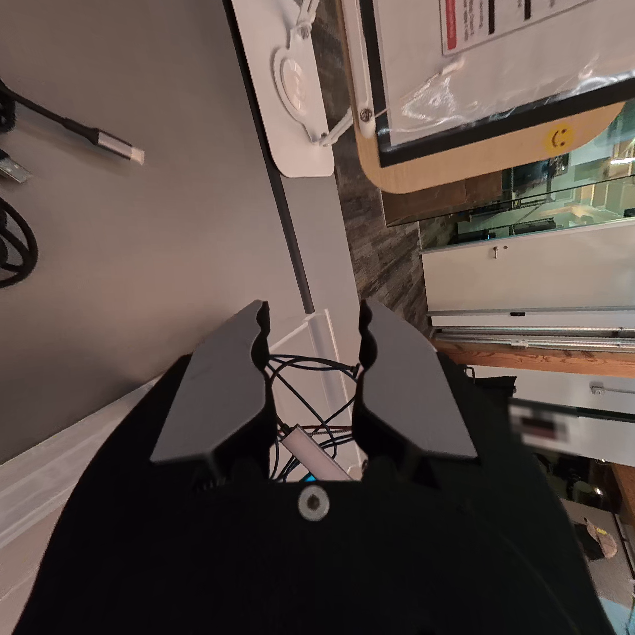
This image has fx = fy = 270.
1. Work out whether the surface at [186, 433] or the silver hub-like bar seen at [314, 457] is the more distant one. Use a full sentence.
Checking the surface at [186, 433] against the silver hub-like bar seen at [314, 457], the farther from the camera turns out to be the silver hub-like bar seen at [314, 457].
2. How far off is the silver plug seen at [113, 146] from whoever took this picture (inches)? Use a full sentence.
The depth at the silver plug seen at [113, 146] is 7.5 inches.
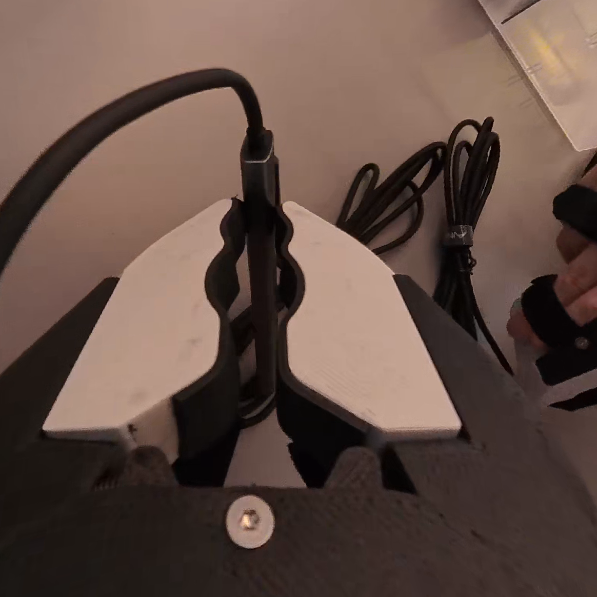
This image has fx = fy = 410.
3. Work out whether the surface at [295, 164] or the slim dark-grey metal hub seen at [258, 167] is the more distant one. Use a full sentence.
Checking the surface at [295, 164] against the slim dark-grey metal hub seen at [258, 167], the farther from the camera turns out to be the surface at [295, 164].
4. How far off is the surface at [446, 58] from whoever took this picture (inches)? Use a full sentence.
The depth at the surface at [446, 58] is 11.6 inches.
